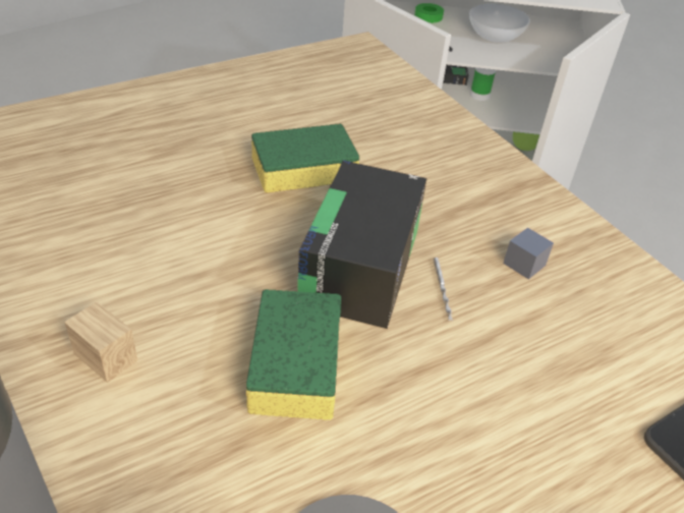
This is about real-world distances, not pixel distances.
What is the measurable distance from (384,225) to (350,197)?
0.04 m

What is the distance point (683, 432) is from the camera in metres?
0.50

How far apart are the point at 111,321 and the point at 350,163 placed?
240 mm

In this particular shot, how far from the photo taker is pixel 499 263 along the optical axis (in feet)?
2.06

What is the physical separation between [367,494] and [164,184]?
363 millimetres

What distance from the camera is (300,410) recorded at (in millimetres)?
487

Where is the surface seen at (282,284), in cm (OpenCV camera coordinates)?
(-4.9, 2.3, 59.0)

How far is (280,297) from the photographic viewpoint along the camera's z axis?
0.53m

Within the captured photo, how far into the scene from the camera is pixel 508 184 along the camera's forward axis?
0.71m

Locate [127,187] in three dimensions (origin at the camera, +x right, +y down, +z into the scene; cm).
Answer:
(-20.2, -6.5, 67.0)

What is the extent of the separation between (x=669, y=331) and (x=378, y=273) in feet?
0.82

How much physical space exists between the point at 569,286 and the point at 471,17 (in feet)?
3.60

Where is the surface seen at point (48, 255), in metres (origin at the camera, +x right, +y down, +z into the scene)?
(-0.247, 0.000, 0.596)

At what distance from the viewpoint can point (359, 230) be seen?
1.804ft

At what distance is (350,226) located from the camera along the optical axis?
0.55 meters

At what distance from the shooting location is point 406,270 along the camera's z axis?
613 mm

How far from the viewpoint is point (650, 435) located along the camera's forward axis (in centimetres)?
49.5
